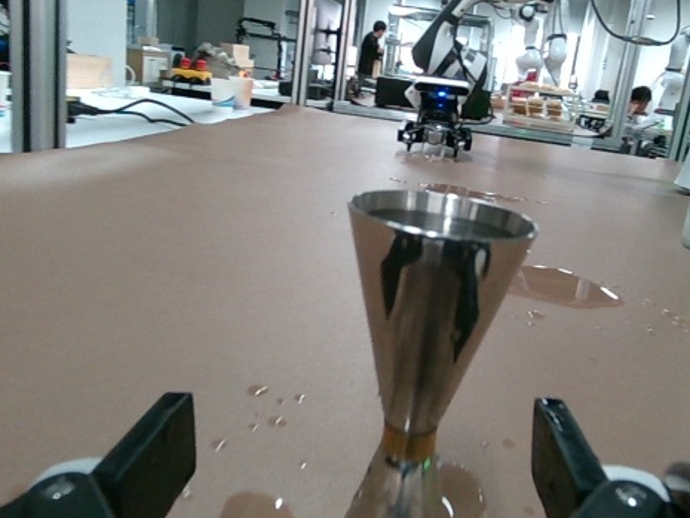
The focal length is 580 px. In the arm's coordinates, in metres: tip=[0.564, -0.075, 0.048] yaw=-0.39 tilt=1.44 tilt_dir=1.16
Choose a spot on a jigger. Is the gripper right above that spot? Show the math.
Jigger: pixel (441, 257)
Spot straight below the gripper: (358, 484)
Offset right in the picture ≈ 0.013 m
Offset up in the picture ≈ -0.019 m (measured parallel to the ground, though from here the point appears above the landing spot)
Picture right, in the arm's axes = (cos(yaw), sin(yaw)) = (cos(-0.39), sin(-0.39)) = (0.925, -0.380)
Picture up, in the arm's axes = (-sin(yaw), cos(yaw)) = (0.380, 0.925)
Move = offset right × picture right + offset up × picture up = 0.013 × (0.925, -0.380) + (-0.019) × (0.380, 0.925) = (0.005, -0.023) m
Target = tip + move = (0.564, -0.075) + (0.005, -0.023) = (0.569, -0.098) m
Length of the move = √(0.005² + (-0.023)²) = 0.024 m
Lined up (within 0.02 m)? 0.024 ≥ 0.02, so no
